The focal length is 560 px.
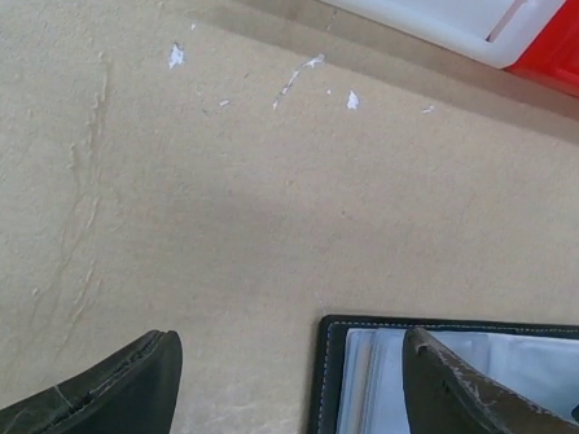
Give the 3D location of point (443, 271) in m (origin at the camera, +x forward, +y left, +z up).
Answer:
(0.244, -0.069, -0.024)

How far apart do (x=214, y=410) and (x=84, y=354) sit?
52 mm

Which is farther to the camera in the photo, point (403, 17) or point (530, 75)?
point (530, 75)

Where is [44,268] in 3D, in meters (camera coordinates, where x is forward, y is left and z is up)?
(0.186, 0.080, -0.017)

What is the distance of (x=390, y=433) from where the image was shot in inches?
9.05

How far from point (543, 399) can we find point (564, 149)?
0.12m

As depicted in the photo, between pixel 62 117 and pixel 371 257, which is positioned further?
pixel 371 257

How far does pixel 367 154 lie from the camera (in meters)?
0.23

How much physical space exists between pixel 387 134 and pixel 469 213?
5.5cm

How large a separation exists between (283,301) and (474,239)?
0.10m

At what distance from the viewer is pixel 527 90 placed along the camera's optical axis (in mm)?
261

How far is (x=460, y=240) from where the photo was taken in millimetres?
247

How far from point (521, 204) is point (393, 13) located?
116mm

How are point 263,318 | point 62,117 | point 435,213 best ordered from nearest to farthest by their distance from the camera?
point 62,117, point 263,318, point 435,213

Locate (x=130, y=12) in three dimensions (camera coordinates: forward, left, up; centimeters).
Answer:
(19.6, 5.4, 6.9)

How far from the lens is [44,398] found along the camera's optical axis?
3.70 inches

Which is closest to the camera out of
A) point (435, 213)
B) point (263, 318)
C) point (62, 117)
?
point (62, 117)

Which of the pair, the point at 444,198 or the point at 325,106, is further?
the point at 444,198

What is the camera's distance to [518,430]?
7.7 centimetres

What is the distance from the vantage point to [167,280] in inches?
7.91

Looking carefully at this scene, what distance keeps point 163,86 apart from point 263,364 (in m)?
0.11

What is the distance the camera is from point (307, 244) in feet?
0.72

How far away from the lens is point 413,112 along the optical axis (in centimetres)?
23.8
